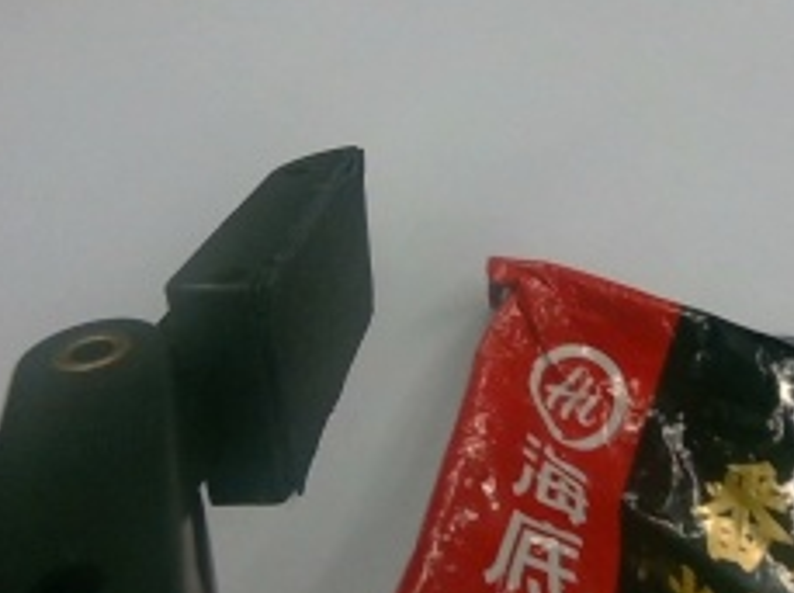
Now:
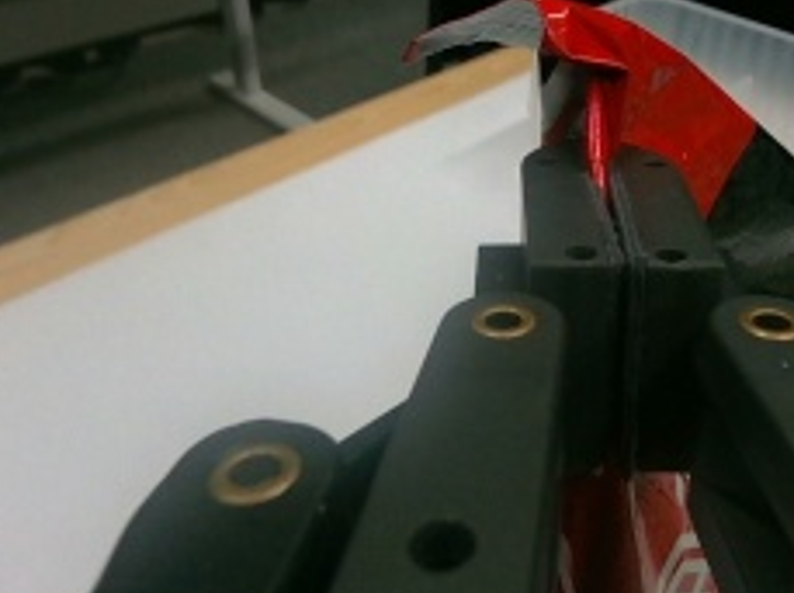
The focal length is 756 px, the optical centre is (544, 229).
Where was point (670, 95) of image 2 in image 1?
moved
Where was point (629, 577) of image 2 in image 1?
moved
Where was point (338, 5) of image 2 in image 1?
out of view
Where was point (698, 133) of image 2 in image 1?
moved
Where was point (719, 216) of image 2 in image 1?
moved
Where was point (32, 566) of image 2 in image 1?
[139, 224]
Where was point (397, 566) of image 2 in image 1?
on the gripper
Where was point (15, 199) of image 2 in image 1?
out of view
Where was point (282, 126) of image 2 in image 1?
out of view
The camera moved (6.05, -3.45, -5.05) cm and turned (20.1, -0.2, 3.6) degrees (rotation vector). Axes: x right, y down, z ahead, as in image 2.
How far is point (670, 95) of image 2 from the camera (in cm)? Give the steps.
Match in image 1: it moved, so can't triangulate
Depth by eye: about 11.8 cm
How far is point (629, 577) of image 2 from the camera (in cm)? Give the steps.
Match in image 1: it moved, so can't triangulate
Depth by eye: about 9.3 cm
